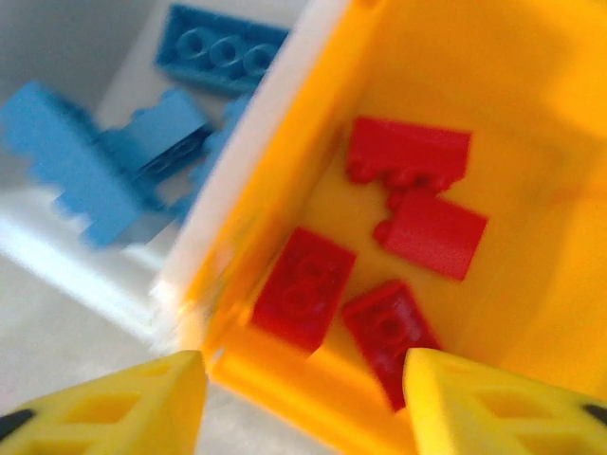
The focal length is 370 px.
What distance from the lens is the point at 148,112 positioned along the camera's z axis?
16.1 centimetres

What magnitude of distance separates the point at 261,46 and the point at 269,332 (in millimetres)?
126

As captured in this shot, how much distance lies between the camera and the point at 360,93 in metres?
0.165

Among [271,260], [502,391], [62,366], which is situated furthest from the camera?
[62,366]

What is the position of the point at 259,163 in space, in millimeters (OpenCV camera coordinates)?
(-12, -19, 109)

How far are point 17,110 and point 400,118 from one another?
6.22 inches

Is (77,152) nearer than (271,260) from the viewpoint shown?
Yes

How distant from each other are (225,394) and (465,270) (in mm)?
132

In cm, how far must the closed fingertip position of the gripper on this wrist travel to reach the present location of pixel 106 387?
4.4

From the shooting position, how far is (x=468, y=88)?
0.544 ft

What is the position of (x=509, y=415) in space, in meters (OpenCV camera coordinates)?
(0.040, 0.036, 0.071)

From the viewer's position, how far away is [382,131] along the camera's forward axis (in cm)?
15.0

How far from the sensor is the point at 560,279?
13.9 cm

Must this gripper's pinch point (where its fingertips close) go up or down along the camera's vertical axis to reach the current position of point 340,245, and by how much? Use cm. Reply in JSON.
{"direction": "up", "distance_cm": 2.7}

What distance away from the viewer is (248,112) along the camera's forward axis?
0.109m

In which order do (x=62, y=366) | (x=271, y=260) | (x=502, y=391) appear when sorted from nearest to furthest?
(x=502, y=391)
(x=271, y=260)
(x=62, y=366)

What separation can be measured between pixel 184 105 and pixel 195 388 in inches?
4.69

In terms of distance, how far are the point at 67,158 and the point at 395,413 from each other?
0.544 feet

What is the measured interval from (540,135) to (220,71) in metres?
0.149

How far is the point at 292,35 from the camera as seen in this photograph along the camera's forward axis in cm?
10.8

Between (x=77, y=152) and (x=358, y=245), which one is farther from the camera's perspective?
(x=358, y=245)

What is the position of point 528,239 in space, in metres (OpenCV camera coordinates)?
(0.103, 0.005, 0.166)

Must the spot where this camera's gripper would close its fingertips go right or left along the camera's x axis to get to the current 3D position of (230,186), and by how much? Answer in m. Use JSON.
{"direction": "left", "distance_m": 0.022}

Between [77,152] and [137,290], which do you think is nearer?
[77,152]

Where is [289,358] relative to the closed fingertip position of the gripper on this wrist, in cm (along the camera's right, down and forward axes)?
(-0.6, 2.2, 7.1)

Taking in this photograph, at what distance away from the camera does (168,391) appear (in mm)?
71

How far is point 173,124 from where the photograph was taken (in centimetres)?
16.0
